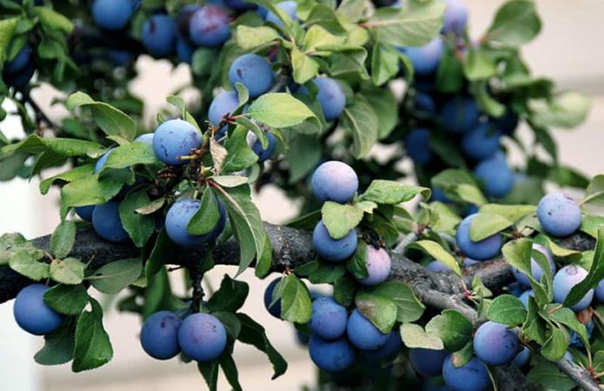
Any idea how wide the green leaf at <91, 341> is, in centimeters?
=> approx. 1.0 cm
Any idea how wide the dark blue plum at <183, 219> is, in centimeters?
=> approx. 1.6 cm
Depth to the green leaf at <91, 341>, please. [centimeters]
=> approx. 47.5 cm
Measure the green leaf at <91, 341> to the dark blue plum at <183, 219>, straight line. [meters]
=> approx. 0.051 m
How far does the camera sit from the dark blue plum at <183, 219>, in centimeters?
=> approx. 45.2 cm
